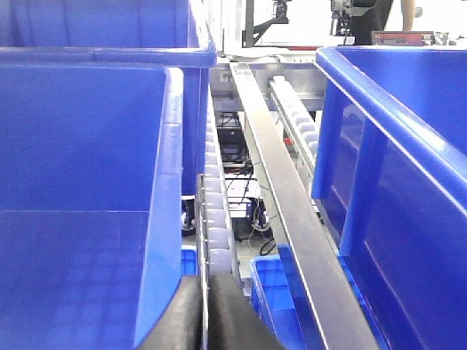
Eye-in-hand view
Give me the fingertip distance to the blue bin near column 408, row 191. 9.1 inches
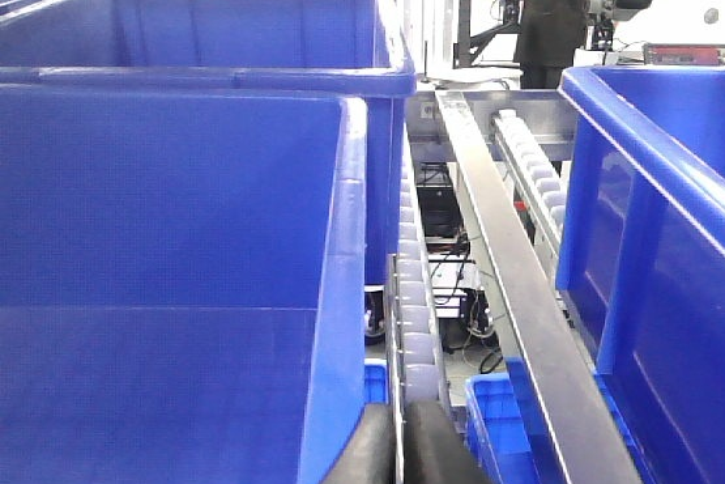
Give me the fingertip distance to the blue bin near column 698, row 276. 9.1 inches
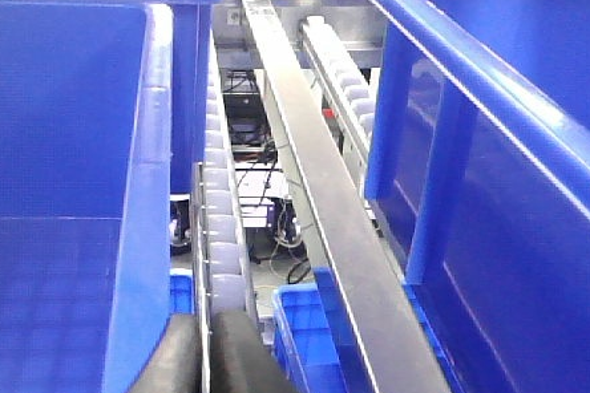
Give me the fingertip distance to the blue bin near column 509, row 187. 9.1 inches
